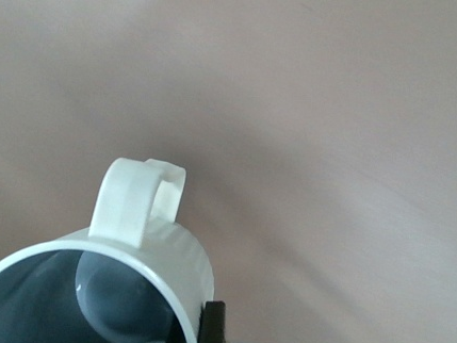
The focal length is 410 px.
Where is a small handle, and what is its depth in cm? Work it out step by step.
Location: (139, 191)
Opposite edges: (127, 243), (148, 160)
Size in pixels = sqrt((148 - 127)**2 + (243 - 160)**2) = 86 px
True size ~ 3.1 cm
Distance = focal length * true size / size in pixels = 410 * 3.1 / 86 = 14.8 cm
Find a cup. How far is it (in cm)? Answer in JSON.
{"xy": [101, 292], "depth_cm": 20.8}
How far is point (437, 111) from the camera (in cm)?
27.2
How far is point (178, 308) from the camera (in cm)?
13.1
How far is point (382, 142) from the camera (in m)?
0.278
